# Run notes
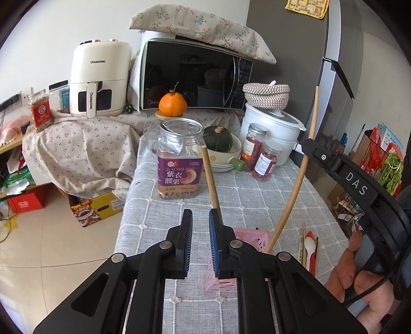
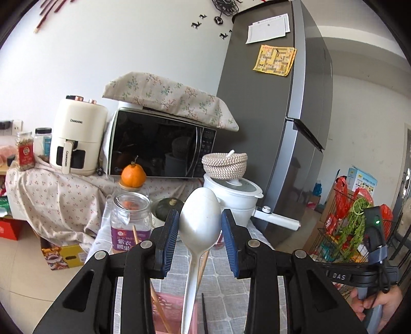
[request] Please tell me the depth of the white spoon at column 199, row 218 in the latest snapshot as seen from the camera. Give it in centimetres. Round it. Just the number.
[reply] 12
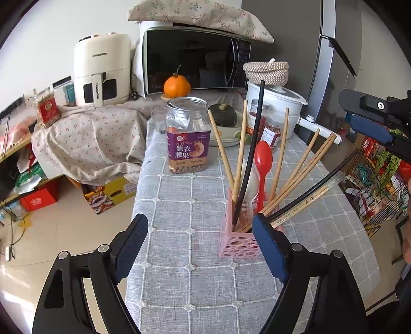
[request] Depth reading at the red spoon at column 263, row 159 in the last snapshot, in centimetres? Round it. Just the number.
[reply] 20
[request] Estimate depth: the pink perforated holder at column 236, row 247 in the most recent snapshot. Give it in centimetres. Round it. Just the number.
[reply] 21
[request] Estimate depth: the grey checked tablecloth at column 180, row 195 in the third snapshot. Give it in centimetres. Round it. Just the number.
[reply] 34
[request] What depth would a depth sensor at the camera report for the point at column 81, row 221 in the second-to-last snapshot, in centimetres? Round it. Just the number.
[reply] 50
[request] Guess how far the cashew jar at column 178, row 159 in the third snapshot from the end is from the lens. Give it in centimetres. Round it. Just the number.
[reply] 30
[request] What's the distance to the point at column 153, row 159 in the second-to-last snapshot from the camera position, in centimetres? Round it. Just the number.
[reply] 62
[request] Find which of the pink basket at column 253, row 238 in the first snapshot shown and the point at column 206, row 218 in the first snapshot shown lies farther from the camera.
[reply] point at column 206, row 218 in the first snapshot shown
